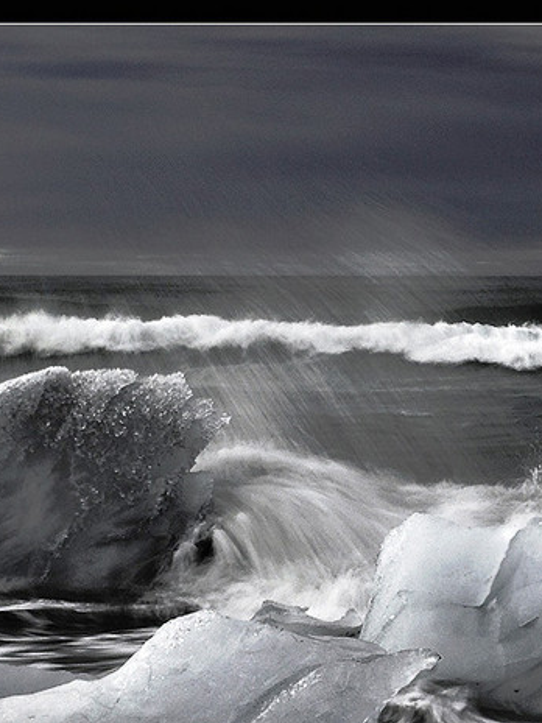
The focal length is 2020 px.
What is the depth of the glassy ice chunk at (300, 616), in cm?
468.0
